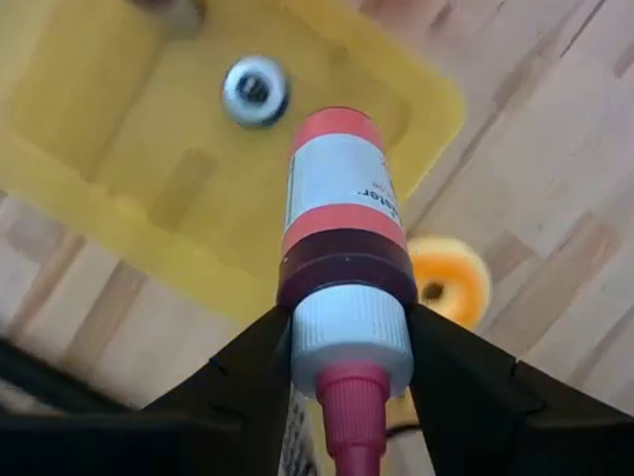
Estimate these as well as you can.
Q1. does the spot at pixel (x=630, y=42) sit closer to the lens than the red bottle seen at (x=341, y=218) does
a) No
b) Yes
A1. a)

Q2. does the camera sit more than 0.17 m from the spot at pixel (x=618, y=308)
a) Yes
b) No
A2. a)

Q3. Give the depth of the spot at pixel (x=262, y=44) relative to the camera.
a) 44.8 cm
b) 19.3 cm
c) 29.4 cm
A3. c)

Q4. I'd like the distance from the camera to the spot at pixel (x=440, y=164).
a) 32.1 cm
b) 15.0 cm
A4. a)

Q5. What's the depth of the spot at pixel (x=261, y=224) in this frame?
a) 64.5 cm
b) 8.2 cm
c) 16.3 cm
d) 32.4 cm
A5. d)

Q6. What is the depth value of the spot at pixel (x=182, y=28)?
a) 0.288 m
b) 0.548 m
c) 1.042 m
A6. a)

